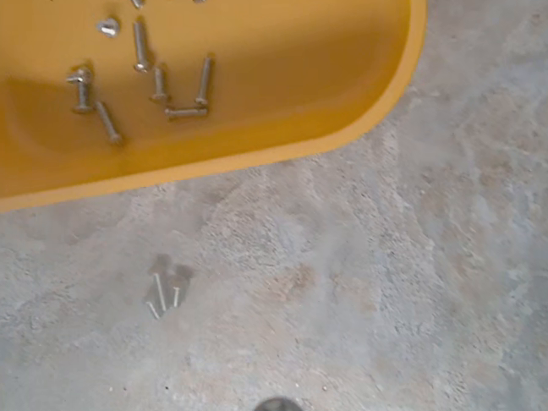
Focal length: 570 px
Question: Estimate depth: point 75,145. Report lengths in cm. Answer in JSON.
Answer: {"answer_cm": 31.6}

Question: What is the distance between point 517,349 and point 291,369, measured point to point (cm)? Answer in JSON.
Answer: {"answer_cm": 11.3}

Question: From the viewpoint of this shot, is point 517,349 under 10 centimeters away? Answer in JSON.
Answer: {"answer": false}

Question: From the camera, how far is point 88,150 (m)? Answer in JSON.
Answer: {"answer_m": 0.315}

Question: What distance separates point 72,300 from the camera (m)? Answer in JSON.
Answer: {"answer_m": 0.340}

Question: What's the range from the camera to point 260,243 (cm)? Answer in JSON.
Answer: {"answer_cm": 30.4}

